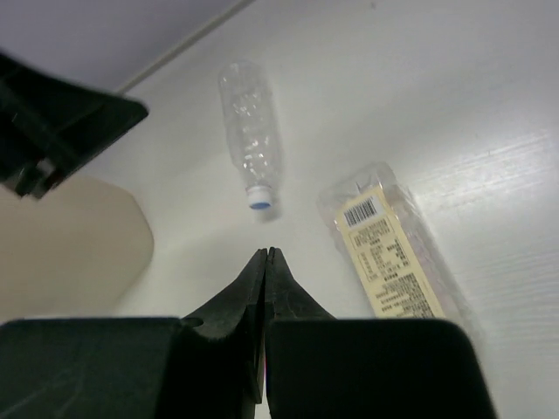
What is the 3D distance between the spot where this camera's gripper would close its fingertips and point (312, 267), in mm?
266

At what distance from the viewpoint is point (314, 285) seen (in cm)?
40.2

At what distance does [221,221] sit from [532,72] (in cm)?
39.6

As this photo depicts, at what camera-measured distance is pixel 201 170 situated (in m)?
0.54

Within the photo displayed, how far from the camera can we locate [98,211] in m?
0.50

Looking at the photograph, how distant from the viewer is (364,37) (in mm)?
431

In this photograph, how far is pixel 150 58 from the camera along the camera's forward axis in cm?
66.4

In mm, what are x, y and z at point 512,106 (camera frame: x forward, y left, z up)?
(331, -224, 103)

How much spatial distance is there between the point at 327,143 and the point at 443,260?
19.1 centimetres

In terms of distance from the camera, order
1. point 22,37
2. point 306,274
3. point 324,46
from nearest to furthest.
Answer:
1. point 306,274
2. point 324,46
3. point 22,37

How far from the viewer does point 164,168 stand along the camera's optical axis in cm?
58.3

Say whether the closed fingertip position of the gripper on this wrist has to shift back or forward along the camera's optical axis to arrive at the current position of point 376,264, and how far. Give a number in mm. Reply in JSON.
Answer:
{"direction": "forward", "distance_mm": 140}

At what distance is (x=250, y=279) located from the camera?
0.11 m

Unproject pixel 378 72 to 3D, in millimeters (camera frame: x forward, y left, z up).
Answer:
(411, -117, 167)

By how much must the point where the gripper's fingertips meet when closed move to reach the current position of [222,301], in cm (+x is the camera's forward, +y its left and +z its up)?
(-6.0, 1.0, -0.4)

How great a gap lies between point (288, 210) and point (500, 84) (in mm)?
263

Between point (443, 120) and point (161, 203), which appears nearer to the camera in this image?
point (443, 120)

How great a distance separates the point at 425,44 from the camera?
388 mm

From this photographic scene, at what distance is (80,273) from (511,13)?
59.8 cm

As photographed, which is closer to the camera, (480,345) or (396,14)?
(480,345)

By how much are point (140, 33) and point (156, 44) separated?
0.03 meters

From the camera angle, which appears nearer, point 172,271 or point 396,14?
point 396,14

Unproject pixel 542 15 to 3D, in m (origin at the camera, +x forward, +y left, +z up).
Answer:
(0.333, -0.254, 0.191)

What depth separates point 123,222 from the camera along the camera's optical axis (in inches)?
21.16

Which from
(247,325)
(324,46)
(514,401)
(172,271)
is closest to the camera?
(247,325)

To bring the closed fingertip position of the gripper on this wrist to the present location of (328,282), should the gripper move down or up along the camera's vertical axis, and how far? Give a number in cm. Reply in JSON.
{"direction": "down", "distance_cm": 6.1}

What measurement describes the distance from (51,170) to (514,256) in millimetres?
372
